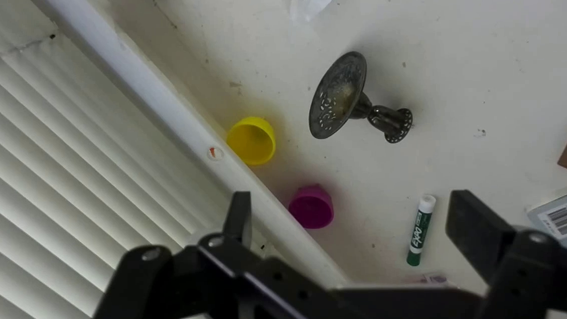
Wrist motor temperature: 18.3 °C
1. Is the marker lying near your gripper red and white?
No, the marker is green and white.
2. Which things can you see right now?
A yellow cup, a magenta cup, a dark metal pedestal dish, a green and white marker, white blinds and my gripper.
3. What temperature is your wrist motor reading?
My wrist motor is reading 18.3 °C.
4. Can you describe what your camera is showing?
I see a worn white surface beside window blinds, with small cups, a marker and a dark metal pedestal object on it, and my black gripper at the bottom.
5. Camera distance of the white counter at column 460, row 81 in cm? Round it. Format: JSON
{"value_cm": 39}
